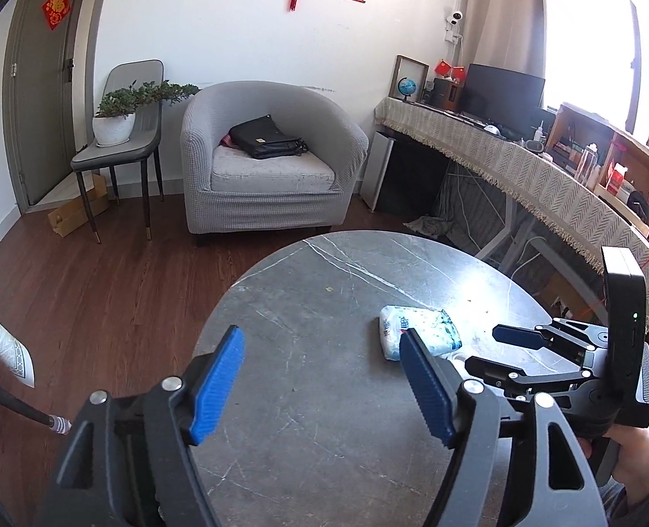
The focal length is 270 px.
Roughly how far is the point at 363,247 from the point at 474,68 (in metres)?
1.683

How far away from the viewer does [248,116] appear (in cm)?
117.6

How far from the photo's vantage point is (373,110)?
1.474 m

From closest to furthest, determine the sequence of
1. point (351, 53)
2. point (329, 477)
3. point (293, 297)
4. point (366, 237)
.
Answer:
point (329, 477), point (293, 297), point (366, 237), point (351, 53)

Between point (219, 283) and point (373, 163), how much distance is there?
45.11 inches

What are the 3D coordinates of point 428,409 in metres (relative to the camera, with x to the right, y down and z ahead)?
(0.035, 0.049, 0.077)

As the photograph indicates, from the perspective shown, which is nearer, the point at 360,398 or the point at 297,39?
the point at 360,398

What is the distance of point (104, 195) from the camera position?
3.706 feet

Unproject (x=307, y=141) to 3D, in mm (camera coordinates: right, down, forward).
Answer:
(-78, -571, 1180)

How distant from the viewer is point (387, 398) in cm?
19.9

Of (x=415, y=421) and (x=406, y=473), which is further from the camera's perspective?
(x=415, y=421)

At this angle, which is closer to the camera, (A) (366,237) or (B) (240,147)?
(A) (366,237)

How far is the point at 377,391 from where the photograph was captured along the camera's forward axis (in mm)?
204

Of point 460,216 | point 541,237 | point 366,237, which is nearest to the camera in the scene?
point 366,237

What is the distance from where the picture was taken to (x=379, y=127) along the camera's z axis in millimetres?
1523

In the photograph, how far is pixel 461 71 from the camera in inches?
49.51

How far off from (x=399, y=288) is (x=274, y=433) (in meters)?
0.215

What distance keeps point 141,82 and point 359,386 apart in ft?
4.988

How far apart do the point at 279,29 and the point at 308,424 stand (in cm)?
159.5

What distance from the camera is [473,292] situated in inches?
13.05

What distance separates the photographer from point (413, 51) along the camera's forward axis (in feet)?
4.066

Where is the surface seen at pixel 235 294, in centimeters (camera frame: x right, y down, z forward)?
(-8.8, 3.1, 25.8)

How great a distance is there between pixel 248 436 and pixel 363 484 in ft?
0.288
